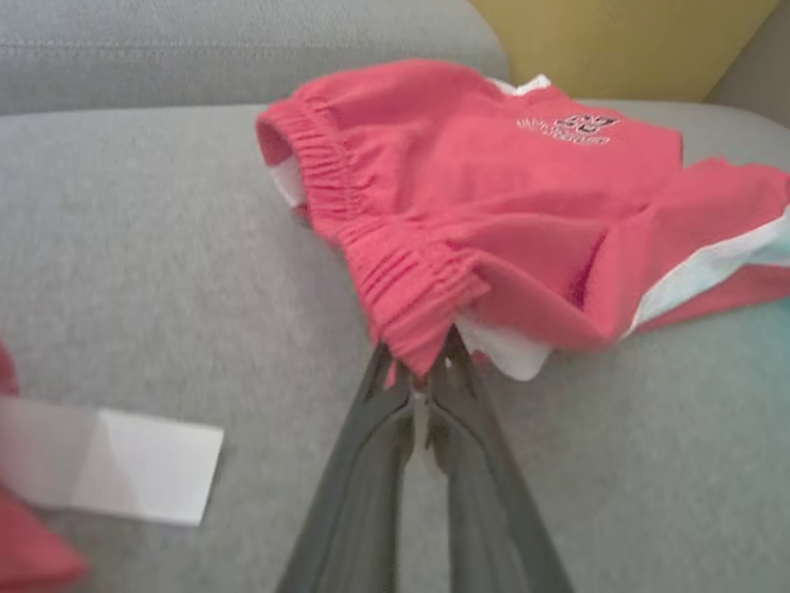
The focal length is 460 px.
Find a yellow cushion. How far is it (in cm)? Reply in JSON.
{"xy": [616, 6], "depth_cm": 49.1}
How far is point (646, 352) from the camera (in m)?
0.19
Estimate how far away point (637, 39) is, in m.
0.53
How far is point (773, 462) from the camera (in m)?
0.18
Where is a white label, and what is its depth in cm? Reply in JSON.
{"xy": [96, 463], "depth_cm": 11.7}
